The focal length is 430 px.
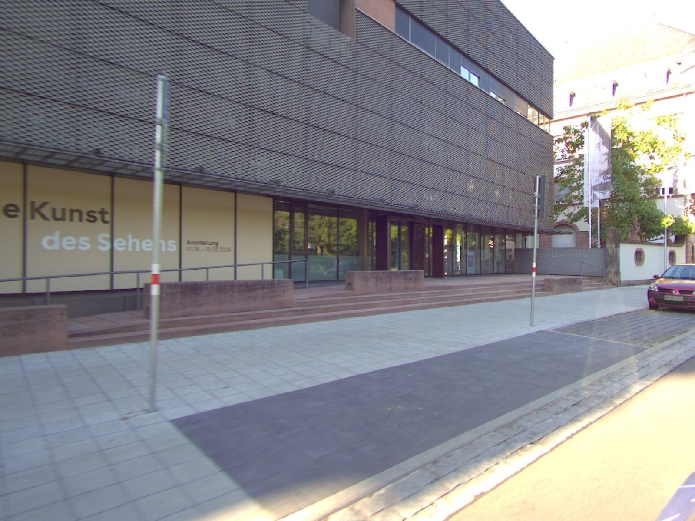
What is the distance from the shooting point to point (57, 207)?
30.8 feet

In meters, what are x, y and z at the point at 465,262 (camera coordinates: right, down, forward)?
(6.16, 0.09, 22.21)

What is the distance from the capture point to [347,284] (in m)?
12.2

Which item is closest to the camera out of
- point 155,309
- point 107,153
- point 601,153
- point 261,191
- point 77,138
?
point 155,309

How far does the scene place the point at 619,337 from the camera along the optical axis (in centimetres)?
803

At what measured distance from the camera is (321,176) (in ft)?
45.1

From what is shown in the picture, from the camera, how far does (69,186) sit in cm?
953

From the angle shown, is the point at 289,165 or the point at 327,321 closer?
the point at 327,321

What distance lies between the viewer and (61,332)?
21.9ft

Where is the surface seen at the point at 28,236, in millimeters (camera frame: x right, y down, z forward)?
(-6508, -466, 9046)

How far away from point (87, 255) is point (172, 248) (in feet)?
6.43

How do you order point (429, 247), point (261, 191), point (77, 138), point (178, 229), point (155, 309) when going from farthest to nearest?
1. point (429, 247)
2. point (261, 191)
3. point (178, 229)
4. point (77, 138)
5. point (155, 309)

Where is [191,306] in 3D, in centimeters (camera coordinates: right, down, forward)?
(-309, 89, 869)

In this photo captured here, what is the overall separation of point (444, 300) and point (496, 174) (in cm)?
1241

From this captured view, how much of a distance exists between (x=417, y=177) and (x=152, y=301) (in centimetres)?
1207

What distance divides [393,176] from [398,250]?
11.0ft

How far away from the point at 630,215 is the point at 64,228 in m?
28.7

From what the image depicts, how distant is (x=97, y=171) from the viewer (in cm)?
994

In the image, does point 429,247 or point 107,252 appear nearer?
point 107,252

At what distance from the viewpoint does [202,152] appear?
10.9 metres

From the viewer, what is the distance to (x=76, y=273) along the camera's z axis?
29.1ft

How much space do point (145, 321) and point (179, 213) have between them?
415 centimetres
